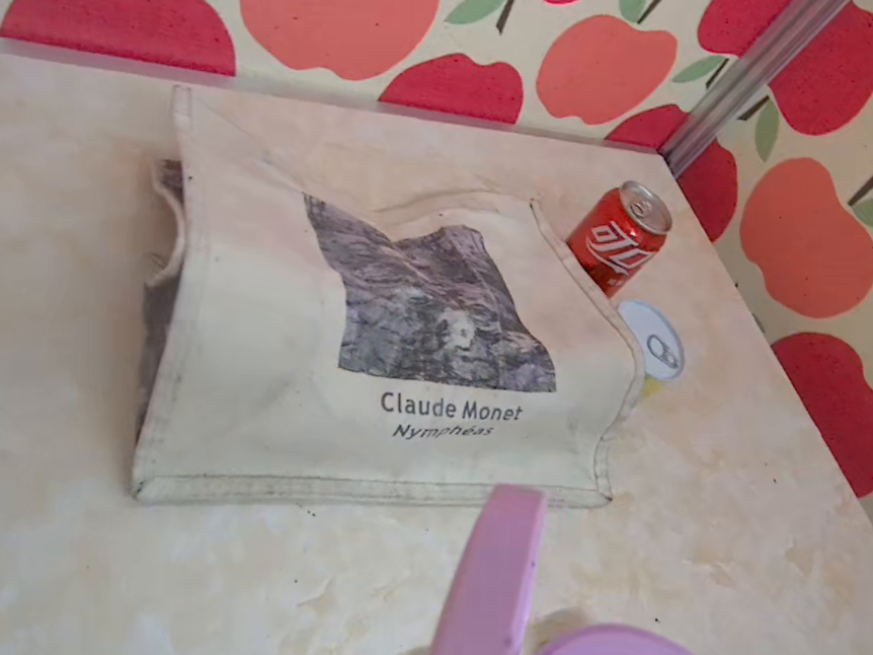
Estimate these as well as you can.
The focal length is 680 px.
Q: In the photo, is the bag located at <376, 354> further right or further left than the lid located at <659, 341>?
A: left
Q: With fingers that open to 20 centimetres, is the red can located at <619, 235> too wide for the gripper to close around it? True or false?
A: False
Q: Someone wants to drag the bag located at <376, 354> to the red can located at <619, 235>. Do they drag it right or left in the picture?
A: right
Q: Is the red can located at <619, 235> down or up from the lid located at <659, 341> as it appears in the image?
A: up
